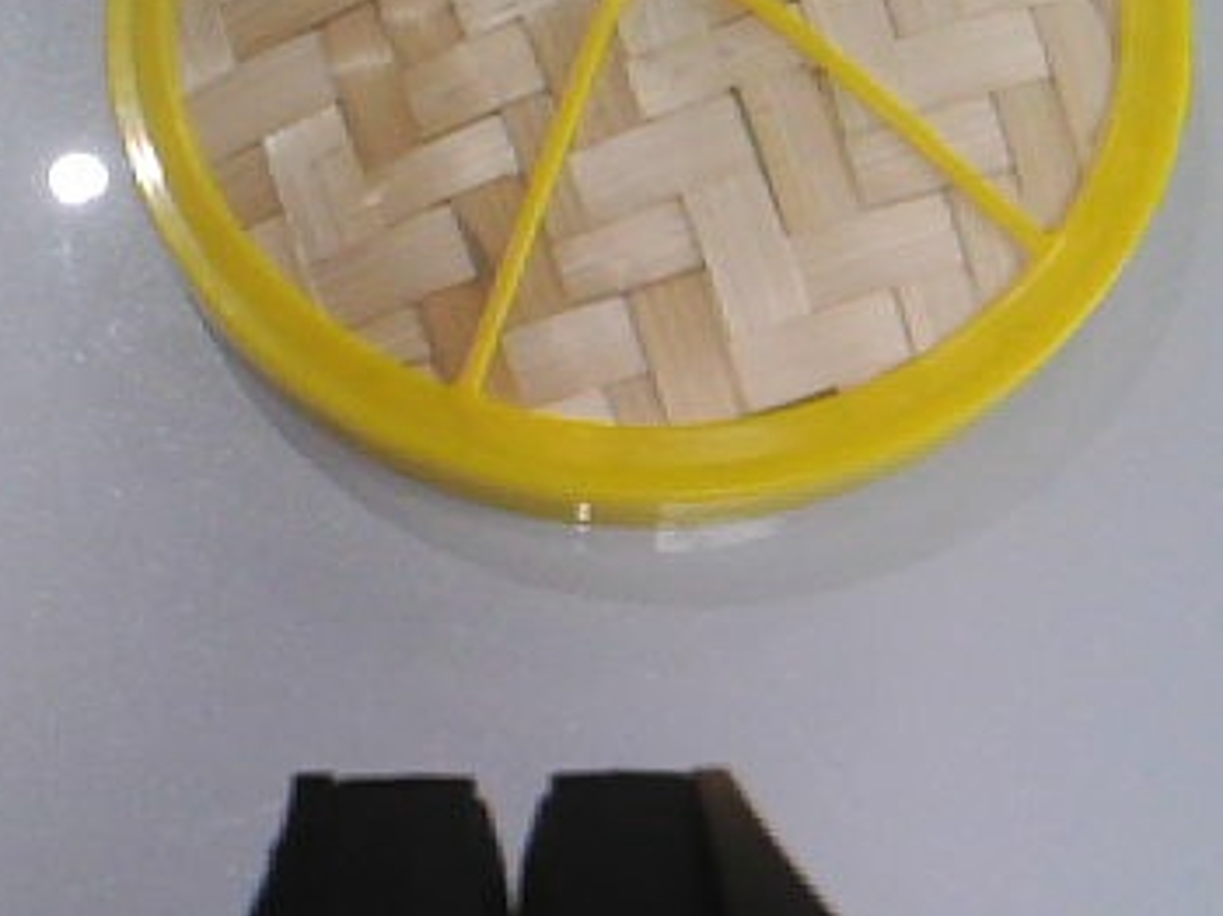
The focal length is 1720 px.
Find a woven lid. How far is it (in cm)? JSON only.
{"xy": [651, 47], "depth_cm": 32.8}
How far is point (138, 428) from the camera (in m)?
0.34
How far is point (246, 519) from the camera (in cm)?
33.5
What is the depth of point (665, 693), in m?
0.32
